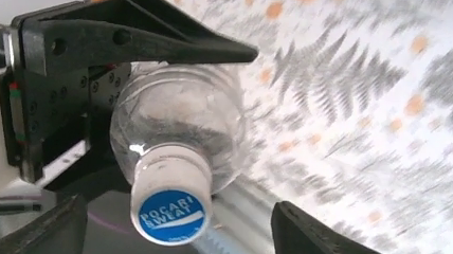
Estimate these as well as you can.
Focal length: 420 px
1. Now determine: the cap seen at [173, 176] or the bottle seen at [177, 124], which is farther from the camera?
bottle
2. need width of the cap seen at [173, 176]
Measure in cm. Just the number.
2.9
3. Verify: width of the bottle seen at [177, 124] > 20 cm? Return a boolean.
False
